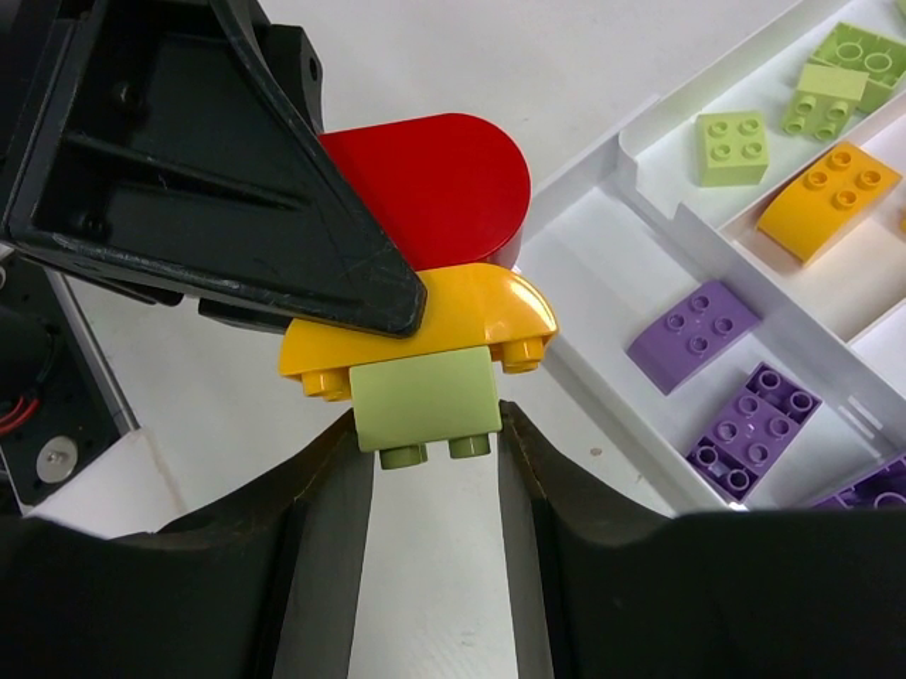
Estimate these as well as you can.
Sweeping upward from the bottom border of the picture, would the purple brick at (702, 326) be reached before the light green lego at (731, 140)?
Yes.
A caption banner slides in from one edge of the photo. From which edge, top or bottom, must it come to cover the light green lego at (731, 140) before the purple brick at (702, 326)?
Top.
